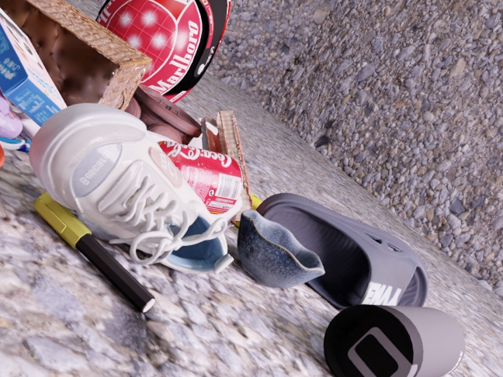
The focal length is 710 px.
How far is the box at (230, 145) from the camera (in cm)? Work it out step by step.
Opposite edges: (215, 117), (238, 226)
True size across the view: about 14.9 cm
Size in the image = sqrt((238 - 215)^2 + (226 - 117)^2) = 111 px
Distance from the camera = focal length * true size / size in the image = 710 * 14.9 / 111 = 95.3 cm
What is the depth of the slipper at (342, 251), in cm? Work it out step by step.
Opposite edges: (257, 210), (428, 284)
True size across the view: about 23.7 cm
Size in the image = sqrt((428 - 257)^2 + (284 - 210)^2) = 186 px
Distance from the camera = focal length * true size / size in the image = 710 * 23.7 / 186 = 90.5 cm
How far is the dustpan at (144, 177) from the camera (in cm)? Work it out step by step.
Opposite edges: (31, 141), (229, 224)
True size across the view: about 24.1 cm
Size in the image = sqrt((229 - 31)^2 + (224 - 141)^2) = 215 px
Distance from the camera = focal length * true size / size in the image = 710 * 24.1 / 215 = 79.6 cm
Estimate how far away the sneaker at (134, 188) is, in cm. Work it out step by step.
Opposite edges: (47, 120), (227, 265)
True size across the view: about 18.8 cm
Size in the image = sqrt((227 - 47)^2 + (265 - 120)^2) = 231 px
Distance from the camera = focal length * true size / size in the image = 710 * 18.8 / 231 = 57.8 cm
